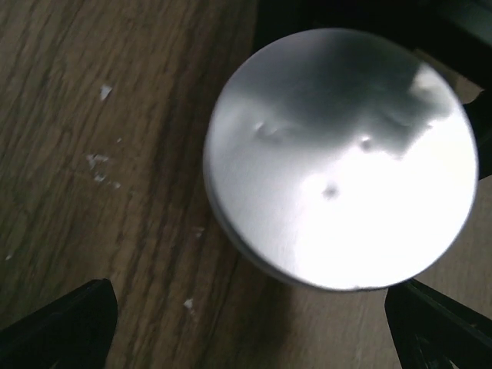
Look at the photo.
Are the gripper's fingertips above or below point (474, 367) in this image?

above

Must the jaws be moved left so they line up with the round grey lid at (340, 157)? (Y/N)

N

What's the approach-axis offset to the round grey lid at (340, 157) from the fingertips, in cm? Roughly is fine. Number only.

1

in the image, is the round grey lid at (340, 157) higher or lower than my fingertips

higher

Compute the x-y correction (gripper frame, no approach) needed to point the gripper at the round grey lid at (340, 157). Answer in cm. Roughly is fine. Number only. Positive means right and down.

(3, -4)

